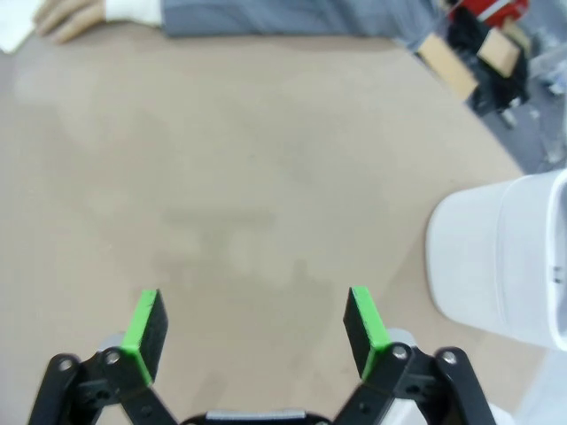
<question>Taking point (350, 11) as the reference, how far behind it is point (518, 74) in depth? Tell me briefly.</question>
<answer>Taking point (350, 11) as the reference, point (518, 74) is farther away by 672 mm.</answer>
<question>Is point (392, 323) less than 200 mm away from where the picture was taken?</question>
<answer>no</answer>
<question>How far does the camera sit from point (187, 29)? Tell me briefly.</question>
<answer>The camera is separated from point (187, 29) by 232 mm.</answer>
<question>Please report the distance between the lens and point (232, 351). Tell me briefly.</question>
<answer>From where the picture was taken, point (232, 351) is about 233 mm away.</answer>
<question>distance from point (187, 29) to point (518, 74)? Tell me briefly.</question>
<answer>As the crow flies, point (187, 29) to point (518, 74) is 1270 mm.</answer>
